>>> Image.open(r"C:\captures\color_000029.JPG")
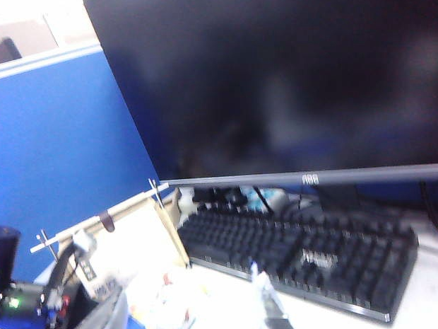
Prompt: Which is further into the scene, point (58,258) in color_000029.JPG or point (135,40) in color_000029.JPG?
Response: Comparing point (58,258) in color_000029.JPG with point (135,40) in color_000029.JPG, the object at greater depth is point (135,40) in color_000029.JPG.

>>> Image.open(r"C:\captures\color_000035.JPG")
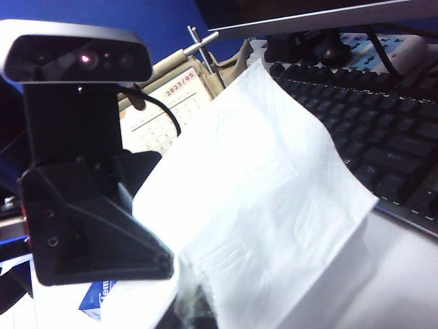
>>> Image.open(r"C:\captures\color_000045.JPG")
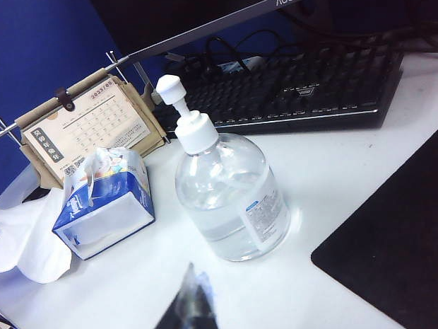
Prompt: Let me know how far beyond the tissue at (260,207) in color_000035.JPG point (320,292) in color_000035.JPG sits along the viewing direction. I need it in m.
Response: From the viewpoint, point (320,292) in color_000035.JPG is farther than the tissue at (260,207) in color_000035.JPG by approximately 0.123 m.

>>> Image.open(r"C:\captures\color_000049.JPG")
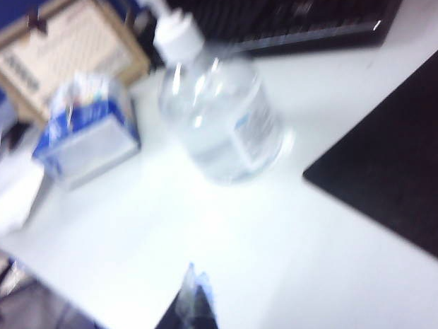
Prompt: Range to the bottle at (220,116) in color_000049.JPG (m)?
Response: The bottle at (220,116) in color_000049.JPG has a depth from the camera of 0.228 m.

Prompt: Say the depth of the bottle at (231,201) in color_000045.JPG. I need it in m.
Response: The range from the camera to the bottle at (231,201) in color_000045.JPG is 0.248 m.

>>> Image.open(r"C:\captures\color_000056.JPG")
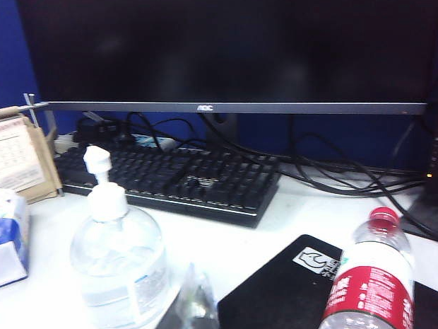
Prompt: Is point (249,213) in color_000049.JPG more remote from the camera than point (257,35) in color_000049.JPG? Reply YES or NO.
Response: NO

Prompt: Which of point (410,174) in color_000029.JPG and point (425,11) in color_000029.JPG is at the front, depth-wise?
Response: Out of point (410,174) in color_000029.JPG and point (425,11) in color_000029.JPG, closest to the camera is point (425,11) in color_000029.JPG.

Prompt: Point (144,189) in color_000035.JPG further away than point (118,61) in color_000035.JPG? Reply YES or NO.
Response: NO

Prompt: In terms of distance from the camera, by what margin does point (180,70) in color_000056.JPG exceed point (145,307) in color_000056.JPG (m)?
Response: The difference in camera distance, point (180,70) in color_000056.JPG minus point (145,307) in color_000056.JPG, is 0.200 m.

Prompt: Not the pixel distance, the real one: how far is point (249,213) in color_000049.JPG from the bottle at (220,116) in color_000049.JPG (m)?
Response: The Euclidean distance from point (249,213) in color_000049.JPG to the bottle at (220,116) in color_000049.JPG measures 0.077 m.

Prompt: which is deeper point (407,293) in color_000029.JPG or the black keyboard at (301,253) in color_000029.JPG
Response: Checking point (407,293) in color_000029.JPG against the black keyboard at (301,253) in color_000029.JPG, the farther from the camera turns out to be the black keyboard at (301,253) in color_000029.JPG.

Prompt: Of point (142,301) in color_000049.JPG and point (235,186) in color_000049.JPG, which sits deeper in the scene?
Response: Of the two, point (142,301) in color_000049.JPG and point (235,186) in color_000049.JPG, the farther is point (235,186) in color_000049.JPG.

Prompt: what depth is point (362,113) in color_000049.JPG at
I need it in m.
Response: Along the camera's viewing axis, point (362,113) in color_000049.JPG is 0.269 m out.

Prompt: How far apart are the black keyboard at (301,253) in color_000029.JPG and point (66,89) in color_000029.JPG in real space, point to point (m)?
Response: In the real scene, the black keyboard at (301,253) in color_000029.JPG and point (66,89) in color_000029.JPG are separated by 0.613 m, point to point.

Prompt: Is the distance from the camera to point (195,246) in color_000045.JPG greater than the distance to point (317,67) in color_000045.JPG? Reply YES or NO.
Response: NO

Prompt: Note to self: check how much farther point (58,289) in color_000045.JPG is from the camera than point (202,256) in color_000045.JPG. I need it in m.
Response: How much farther point (58,289) in color_000045.JPG is than point (202,256) in color_000045.JPG from the camera: 0.057 m.

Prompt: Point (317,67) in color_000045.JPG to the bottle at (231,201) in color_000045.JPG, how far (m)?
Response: Between point (317,67) in color_000045.JPG and the bottle at (231,201) in color_000045.JPG, the distance is 0.267 m.

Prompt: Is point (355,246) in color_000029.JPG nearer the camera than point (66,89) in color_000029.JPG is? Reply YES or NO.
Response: YES

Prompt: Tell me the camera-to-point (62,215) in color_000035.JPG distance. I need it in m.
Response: Looking through the camera, point (62,215) in color_000035.JPG is about 0.153 m away.

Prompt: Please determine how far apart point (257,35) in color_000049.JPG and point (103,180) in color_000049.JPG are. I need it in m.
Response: In the real scene, point (257,35) in color_000049.JPG and point (103,180) in color_000049.JPG are separated by 0.249 m, point to point.

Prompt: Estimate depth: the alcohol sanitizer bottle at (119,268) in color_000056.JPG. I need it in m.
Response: The range from the camera to the alcohol sanitizer bottle at (119,268) in color_000056.JPG is 0.271 m.

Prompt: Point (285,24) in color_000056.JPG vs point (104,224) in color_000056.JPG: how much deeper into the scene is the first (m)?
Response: The front-to-back separation from point (104,224) in color_000056.JPG back to point (285,24) in color_000056.JPG is 0.150 m.

